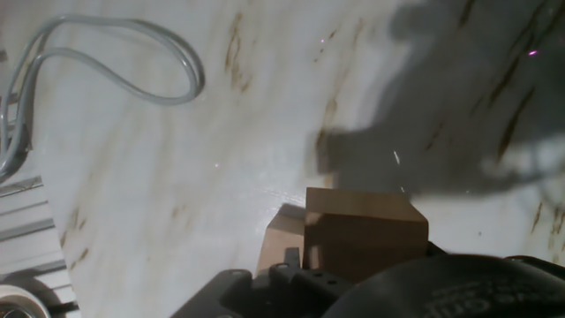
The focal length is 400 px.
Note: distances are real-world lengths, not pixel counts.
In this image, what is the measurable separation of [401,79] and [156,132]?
242 mm

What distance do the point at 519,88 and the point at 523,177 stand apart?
3.15 inches

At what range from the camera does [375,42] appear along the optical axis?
37.0 centimetres

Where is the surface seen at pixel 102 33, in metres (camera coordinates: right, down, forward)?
(-0.184, -0.127, 0.399)

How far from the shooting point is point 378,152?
37.5cm

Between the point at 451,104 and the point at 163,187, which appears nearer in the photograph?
the point at 451,104

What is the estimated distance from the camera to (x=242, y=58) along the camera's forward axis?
0.385 m

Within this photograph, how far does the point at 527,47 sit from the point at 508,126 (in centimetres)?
7.2

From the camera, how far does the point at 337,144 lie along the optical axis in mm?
379

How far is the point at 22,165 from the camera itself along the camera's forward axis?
1.364 ft

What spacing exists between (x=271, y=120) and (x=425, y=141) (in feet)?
0.476

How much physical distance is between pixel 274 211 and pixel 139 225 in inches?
5.47

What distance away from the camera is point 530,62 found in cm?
35.6

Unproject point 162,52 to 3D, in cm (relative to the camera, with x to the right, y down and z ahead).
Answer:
(-12.3, -10.6, 39.3)

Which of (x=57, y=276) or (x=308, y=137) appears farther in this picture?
(x=57, y=276)

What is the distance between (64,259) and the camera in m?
0.416

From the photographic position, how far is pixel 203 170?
0.395 metres

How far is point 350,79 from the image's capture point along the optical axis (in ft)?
1.228

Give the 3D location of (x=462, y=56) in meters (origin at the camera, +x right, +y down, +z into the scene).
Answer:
(0.157, -0.094, 0.362)

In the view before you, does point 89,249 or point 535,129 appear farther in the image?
point 89,249

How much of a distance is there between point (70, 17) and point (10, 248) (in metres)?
0.249
